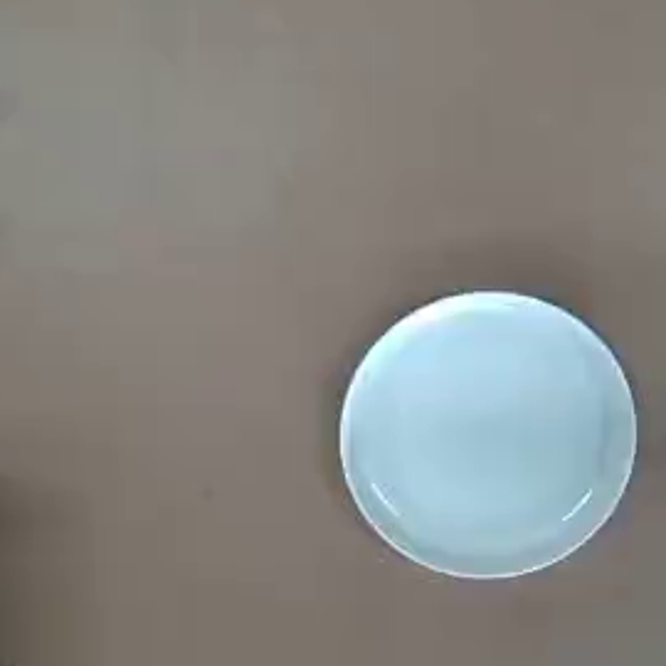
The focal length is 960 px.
(1) Estimate the plate at [489, 408]'s real width, not how big it looks in the image.
Solution: ~0.185 meters
(2) Tell me the distance from the camera to the plate at [489, 408].
Solution: ~0.611 meters
